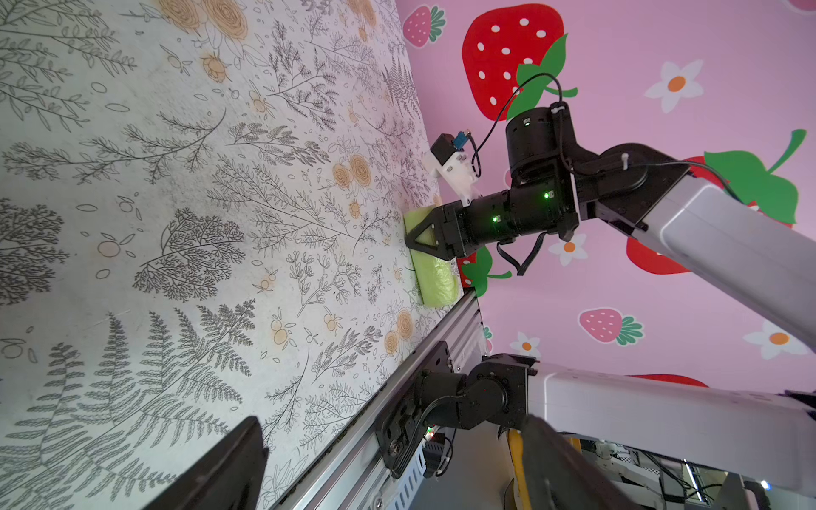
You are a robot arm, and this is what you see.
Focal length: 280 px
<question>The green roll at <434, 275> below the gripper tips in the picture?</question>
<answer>no</answer>
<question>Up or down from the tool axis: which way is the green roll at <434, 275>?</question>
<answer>down</answer>
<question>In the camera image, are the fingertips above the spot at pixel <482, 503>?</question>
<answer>yes</answer>
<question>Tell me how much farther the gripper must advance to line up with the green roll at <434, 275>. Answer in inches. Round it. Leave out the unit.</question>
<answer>12</answer>
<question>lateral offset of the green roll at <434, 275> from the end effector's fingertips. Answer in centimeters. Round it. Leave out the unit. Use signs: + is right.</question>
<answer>+6</answer>
